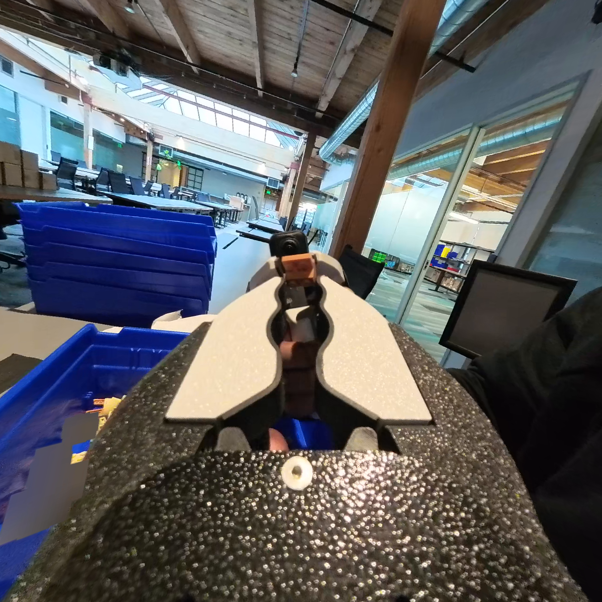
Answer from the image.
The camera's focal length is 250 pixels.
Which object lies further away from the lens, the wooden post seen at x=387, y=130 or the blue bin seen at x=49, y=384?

wooden post

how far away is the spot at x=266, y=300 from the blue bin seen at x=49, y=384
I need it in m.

0.254

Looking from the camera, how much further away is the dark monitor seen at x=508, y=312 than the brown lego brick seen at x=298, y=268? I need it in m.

0.623

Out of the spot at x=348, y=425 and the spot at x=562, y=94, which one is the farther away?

spot at x=562, y=94

